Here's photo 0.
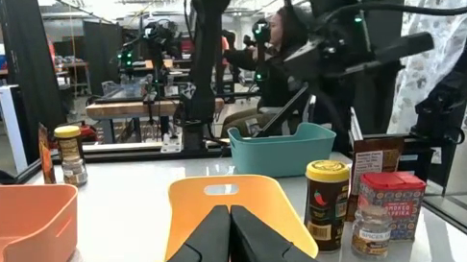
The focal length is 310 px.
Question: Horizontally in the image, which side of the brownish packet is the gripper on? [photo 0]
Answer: left

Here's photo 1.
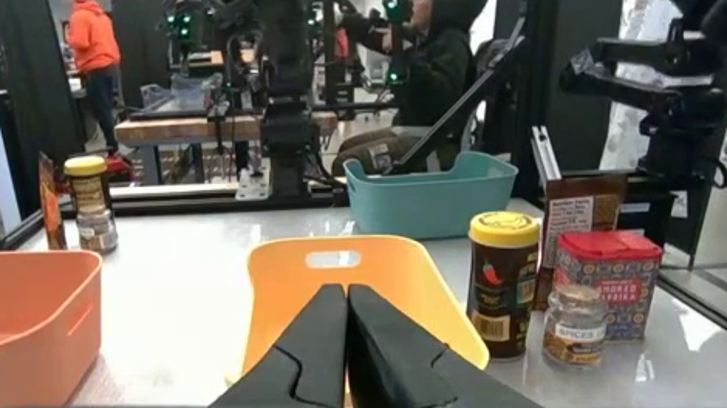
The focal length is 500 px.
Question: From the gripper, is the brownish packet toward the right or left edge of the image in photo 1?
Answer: right

